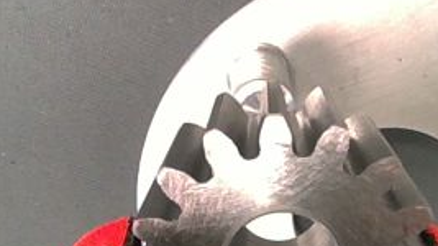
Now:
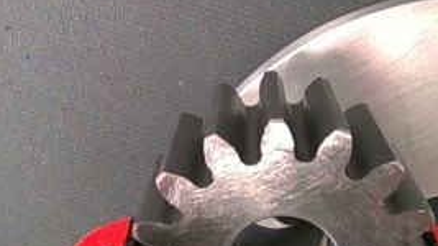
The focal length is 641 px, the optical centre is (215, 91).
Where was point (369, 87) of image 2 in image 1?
[327, 34]
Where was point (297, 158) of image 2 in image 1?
moved
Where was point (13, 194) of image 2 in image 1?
[17, 106]
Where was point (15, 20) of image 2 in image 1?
out of view
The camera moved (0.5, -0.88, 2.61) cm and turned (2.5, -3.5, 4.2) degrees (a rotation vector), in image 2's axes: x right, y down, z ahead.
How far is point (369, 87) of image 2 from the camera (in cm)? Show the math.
In image 1: (327, 34)
Lens distortion: small
Without the rotation = (327, 34) rotated by (-2.5, 3.5, -4.2) degrees = (364, 52)
Parallax in y = 52 - 87 = -35 px
Pixels from centre = 52 - 91 = -39 px
Depth = (focal length * move down - pixels from centre * move ahead) / parallax = (641 * (-0.88) - (-39) * 2.61) / (-35) = (-564.08 - (-101.79)) / (-35) = -462.29 / (-35) = 13.2 cm
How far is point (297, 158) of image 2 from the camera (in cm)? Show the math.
In image 1: it moved, so can't triangulate
Depth ≈ 8.1 cm
